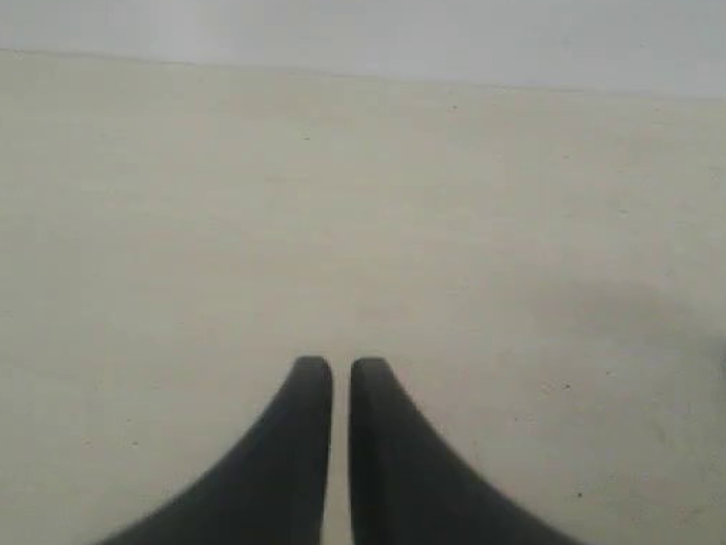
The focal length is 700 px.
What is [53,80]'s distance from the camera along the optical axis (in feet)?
2.02

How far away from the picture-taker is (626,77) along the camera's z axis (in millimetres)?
661

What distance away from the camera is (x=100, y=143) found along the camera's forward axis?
0.53 metres

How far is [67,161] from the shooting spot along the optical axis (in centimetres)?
51.0

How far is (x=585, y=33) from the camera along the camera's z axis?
63.4cm

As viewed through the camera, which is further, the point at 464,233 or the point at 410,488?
the point at 464,233

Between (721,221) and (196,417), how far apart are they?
0.39m

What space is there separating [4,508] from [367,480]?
0.27 m

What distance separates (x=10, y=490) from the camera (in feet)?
0.97

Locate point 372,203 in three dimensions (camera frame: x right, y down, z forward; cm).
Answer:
(0.7, -4.9, 49.1)

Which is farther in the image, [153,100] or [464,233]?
[153,100]

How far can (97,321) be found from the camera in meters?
0.38

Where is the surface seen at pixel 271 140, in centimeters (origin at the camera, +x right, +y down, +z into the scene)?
(-7.3, -10.6, 55.6)

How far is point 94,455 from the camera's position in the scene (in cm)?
31.1

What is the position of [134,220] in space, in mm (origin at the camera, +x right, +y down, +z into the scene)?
(-149, -34, 456)

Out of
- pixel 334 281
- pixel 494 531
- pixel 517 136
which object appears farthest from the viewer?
pixel 517 136

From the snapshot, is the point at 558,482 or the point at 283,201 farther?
the point at 283,201

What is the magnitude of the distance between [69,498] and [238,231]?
203 mm

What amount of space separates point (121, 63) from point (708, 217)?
1.713 feet

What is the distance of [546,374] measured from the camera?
371mm

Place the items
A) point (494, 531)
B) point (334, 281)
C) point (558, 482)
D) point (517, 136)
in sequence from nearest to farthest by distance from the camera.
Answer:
point (494, 531) → point (558, 482) → point (334, 281) → point (517, 136)

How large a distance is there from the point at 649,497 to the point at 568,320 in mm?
115

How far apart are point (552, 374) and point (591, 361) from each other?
0.084 feet
